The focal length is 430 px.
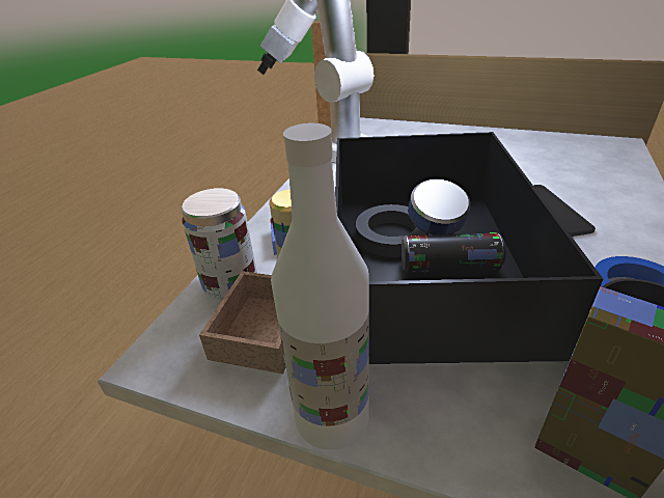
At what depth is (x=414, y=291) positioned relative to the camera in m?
0.429

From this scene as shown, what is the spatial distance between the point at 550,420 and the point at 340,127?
68.3 centimetres

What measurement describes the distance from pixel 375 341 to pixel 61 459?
125.5 cm

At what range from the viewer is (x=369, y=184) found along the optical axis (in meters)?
0.779

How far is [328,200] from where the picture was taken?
0.286 metres

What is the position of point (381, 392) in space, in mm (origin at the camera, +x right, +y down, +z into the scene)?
(53, 154, 464)

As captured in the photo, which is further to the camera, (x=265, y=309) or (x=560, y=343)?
(x=265, y=309)

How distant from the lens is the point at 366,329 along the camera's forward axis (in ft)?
1.159

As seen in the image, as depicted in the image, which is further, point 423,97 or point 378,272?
point 423,97

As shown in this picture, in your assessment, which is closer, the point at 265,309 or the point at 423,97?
the point at 265,309

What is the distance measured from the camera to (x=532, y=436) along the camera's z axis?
1.366 feet

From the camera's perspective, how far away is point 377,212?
712mm

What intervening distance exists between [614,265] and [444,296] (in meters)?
0.303

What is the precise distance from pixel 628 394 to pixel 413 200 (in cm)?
36.0

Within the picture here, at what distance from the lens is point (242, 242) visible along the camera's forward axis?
0.561 metres

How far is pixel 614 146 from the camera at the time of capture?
93.0cm

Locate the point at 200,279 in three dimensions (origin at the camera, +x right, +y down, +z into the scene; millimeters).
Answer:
(-179, 42, 590)
